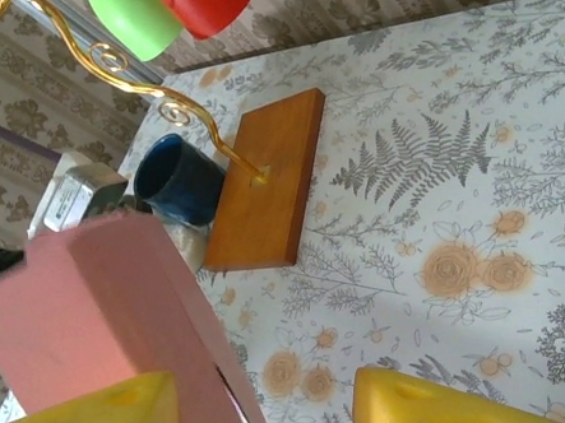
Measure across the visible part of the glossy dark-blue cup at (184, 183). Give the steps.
Real size ≈ 11.1 cm
Edges: (141, 161), (218, 200)
Apparent size = sqrt((218 - 141)^2 + (200 - 161)^2) = 86 px
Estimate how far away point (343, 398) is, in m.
0.394
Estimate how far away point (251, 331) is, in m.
0.490
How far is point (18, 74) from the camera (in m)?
0.821
